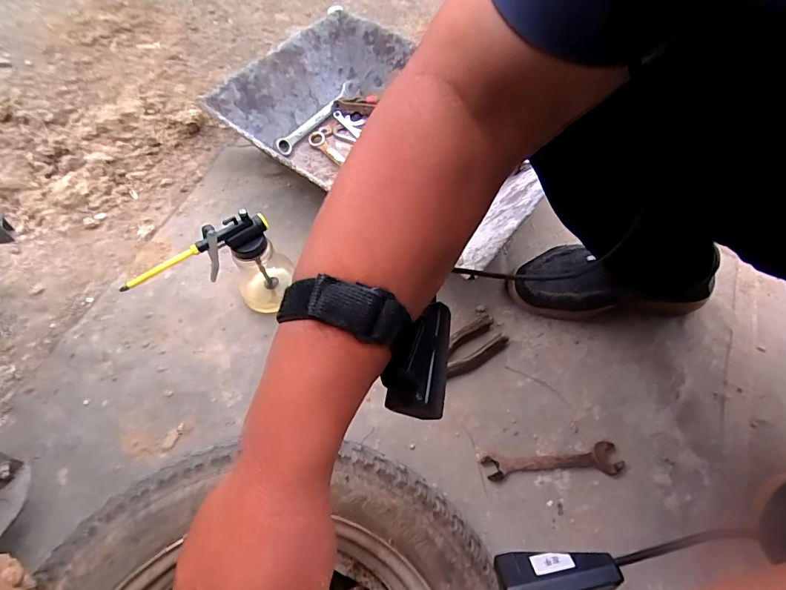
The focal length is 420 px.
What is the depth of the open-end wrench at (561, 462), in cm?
49.5
